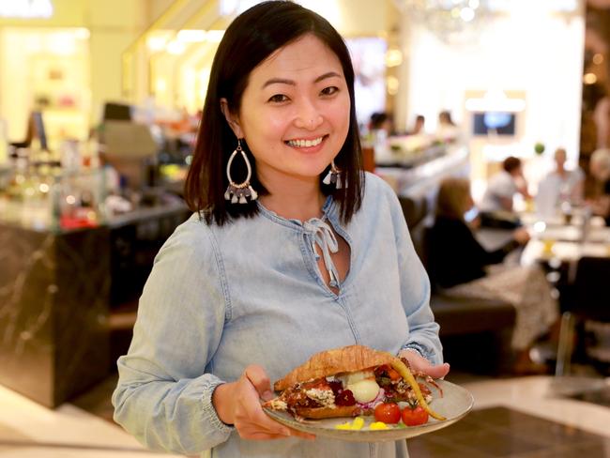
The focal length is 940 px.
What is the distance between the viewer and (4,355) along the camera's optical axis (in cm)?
514

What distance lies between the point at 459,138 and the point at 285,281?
42.1 feet

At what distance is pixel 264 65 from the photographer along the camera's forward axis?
141cm

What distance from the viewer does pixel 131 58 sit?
601 inches

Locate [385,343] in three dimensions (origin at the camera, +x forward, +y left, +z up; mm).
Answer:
(1518, -130, -184)

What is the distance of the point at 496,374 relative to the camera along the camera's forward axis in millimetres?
6008

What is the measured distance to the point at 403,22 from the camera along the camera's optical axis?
17.5 metres

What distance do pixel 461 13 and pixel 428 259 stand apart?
4.53m

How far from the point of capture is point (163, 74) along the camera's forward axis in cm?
1490

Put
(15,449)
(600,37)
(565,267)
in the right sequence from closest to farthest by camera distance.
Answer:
(15,449) < (565,267) < (600,37)

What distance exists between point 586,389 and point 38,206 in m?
3.41

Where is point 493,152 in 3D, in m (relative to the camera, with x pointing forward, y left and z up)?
(17.66, -3.54, 1.44)

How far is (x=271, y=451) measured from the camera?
148 centimetres

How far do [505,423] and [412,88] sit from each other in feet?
43.4

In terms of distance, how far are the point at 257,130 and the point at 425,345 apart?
471 millimetres

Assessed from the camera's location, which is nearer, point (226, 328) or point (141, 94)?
point (226, 328)

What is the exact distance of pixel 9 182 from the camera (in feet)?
18.6

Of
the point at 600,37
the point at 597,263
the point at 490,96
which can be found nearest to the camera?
the point at 597,263

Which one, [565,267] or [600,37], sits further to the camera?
[600,37]

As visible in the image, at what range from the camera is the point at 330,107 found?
143 cm

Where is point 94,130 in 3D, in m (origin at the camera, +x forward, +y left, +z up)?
(8.70, 1.95, 0.91)

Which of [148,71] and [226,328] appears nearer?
[226,328]

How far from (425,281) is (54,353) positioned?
3557 mm
